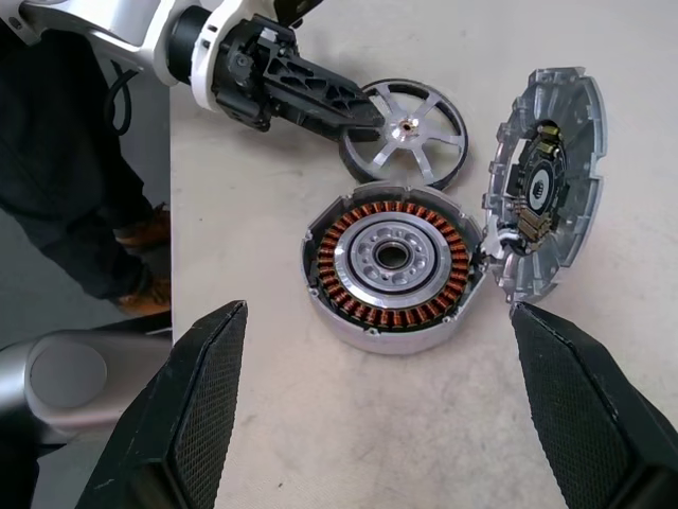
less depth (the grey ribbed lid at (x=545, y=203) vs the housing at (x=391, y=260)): grey ribbed lid
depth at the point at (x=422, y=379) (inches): 7.6
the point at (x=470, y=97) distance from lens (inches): 12.0
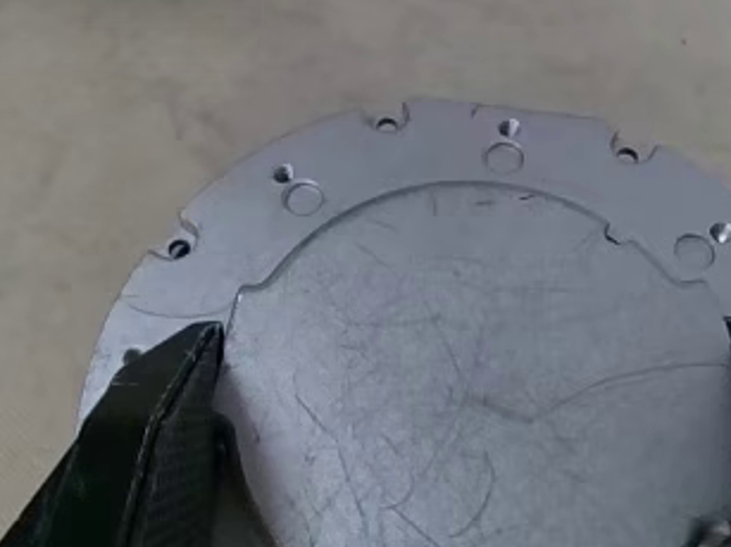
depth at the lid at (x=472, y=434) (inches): 3.8
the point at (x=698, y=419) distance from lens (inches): 3.9
